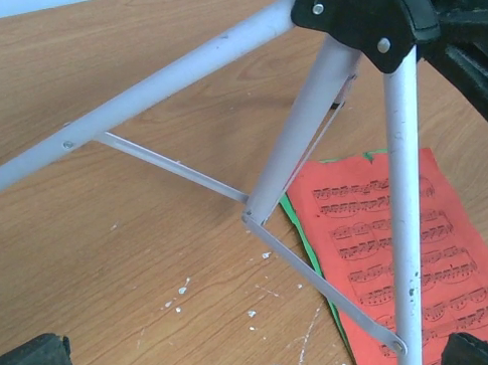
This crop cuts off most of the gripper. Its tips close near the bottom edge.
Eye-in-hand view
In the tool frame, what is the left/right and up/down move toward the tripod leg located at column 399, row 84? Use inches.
2.5 in right, 2.0 in up

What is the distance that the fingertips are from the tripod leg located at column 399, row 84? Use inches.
~5.3 in

